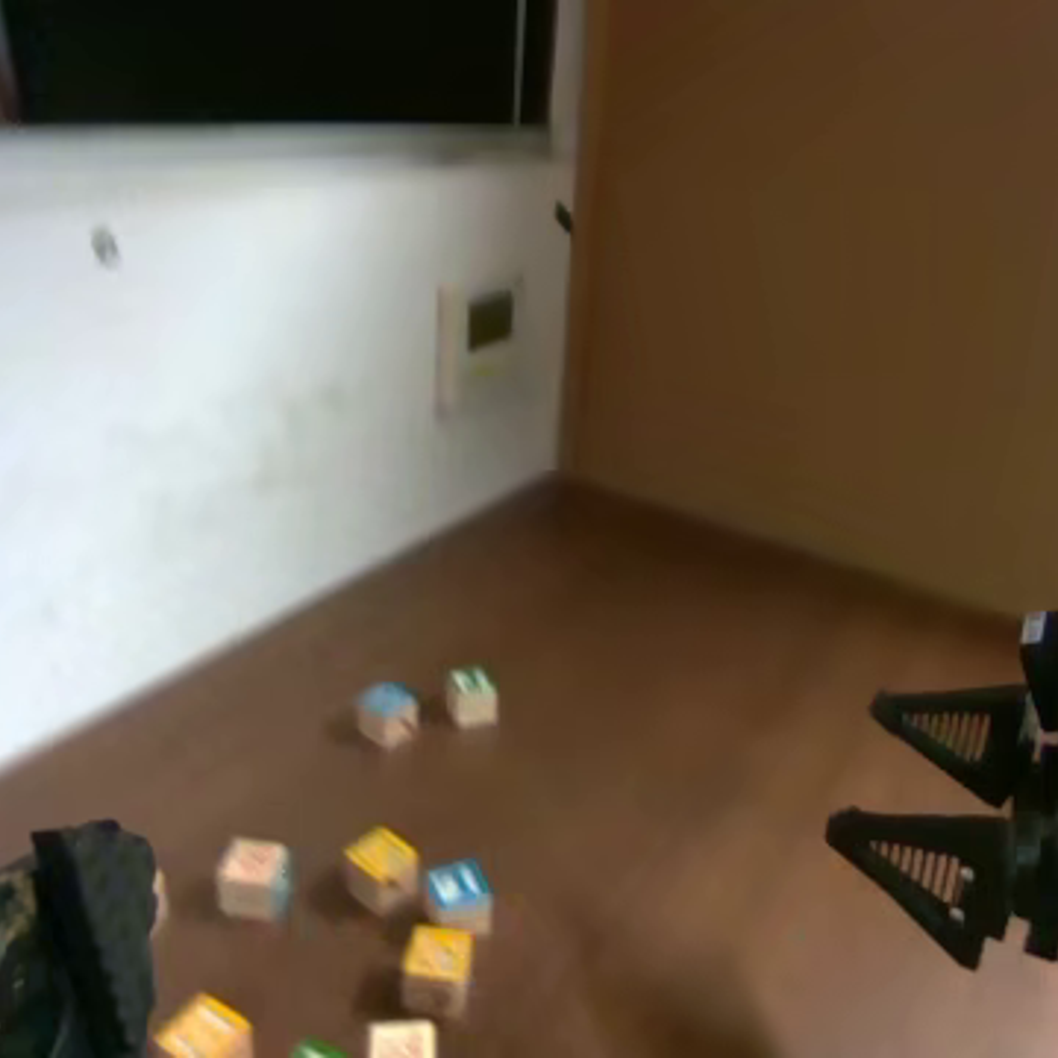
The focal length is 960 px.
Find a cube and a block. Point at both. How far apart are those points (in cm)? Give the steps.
Cube: at (456, 883), depth ≈ 55.2 cm
Block: at (377, 862), depth ≈ 55.9 cm
Difference in the image plane ≈ 4.9 cm
Depth difference = 55.9 - 55.2 = 0.7 cm
Distance = sqrt(difference in the image plane^2 + depth difference^2) = sqrt(4.9^2 + 0.7^2) = 4.9 cm
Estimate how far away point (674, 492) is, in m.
1.149
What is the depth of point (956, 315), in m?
0.928
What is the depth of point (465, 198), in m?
0.892
